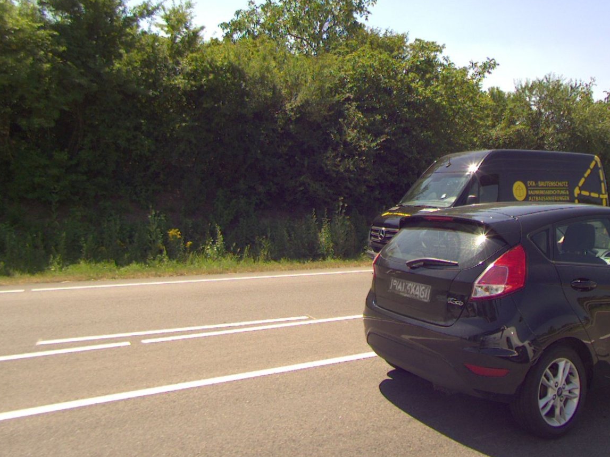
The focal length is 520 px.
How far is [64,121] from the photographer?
16436 mm

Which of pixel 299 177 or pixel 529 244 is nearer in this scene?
pixel 529 244

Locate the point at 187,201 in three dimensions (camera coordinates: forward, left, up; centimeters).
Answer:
(1565, 343, 77)

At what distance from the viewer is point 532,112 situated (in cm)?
2147

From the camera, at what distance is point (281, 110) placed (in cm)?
1607

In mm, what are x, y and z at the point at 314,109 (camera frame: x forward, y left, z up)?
(15408, -284, 3401)

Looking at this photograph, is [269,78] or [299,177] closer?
[269,78]

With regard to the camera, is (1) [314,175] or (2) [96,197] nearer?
(2) [96,197]

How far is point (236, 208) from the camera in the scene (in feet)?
50.9

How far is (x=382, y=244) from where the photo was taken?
2813mm

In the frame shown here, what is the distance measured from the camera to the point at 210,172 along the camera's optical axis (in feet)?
53.1

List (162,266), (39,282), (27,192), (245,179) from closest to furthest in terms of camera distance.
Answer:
(39,282), (162,266), (27,192), (245,179)

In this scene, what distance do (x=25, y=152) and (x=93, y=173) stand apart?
1.73m

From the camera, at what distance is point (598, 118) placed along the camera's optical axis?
2095 cm

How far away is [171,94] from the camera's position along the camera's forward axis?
1481 cm

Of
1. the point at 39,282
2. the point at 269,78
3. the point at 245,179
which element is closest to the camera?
the point at 39,282

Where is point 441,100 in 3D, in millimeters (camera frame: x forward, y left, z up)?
(16331, -4361, 3938)

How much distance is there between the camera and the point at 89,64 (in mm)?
13577

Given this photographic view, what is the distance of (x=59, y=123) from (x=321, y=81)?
791cm

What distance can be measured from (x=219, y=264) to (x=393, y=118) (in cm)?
1016

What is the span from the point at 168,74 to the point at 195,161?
8.04ft

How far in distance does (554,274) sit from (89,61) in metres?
13.3

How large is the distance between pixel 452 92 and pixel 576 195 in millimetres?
7388
